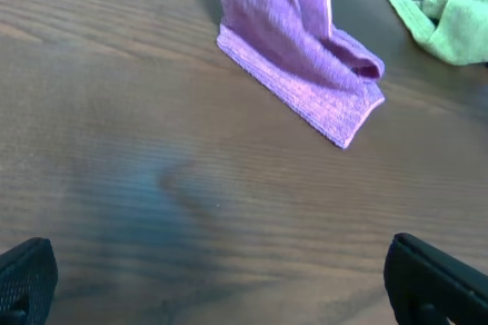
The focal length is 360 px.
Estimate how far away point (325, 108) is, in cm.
33.0
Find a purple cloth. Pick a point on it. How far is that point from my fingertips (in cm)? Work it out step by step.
Where the fingertips would meet: pixel (210, 253), depth ≈ 9.5 cm
Purple cloth: pixel (295, 36), depth ≈ 31.1 cm
Forward = object depth - fingertip depth = 31.1 - 9.5 = 21.6 cm
Right of the fingertips ≈ 7.1 cm
Down from the fingertips ≈ -11.1 cm
Total distance = sqrt(forward^2 + right^2 + down^2) = sqrt(21.6^2 + 7.1^2 + (-11.1)^2) = 25.3 cm
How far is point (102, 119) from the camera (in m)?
0.262
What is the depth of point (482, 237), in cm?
31.7
